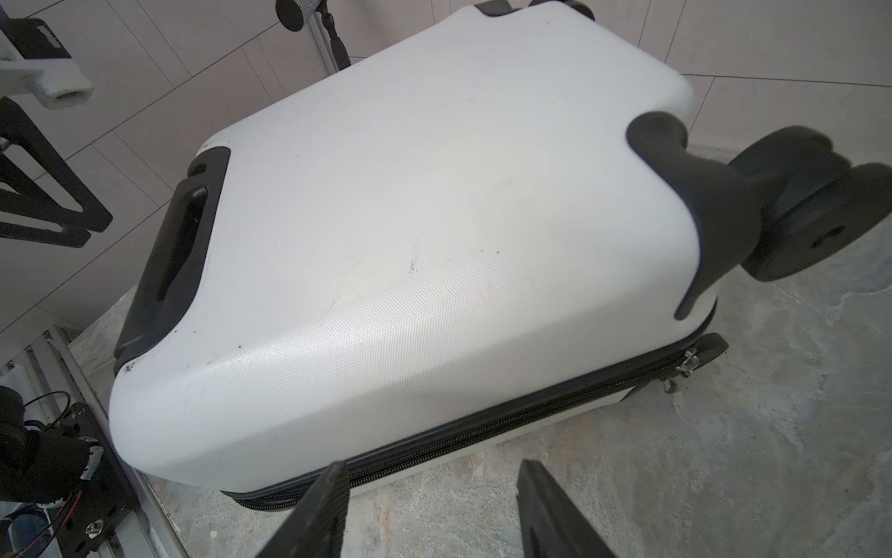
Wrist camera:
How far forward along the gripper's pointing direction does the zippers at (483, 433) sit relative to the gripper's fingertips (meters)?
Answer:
approx. 0.070 meters
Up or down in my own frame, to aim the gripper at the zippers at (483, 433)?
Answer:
down
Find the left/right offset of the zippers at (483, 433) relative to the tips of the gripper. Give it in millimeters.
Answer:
29 millimeters right
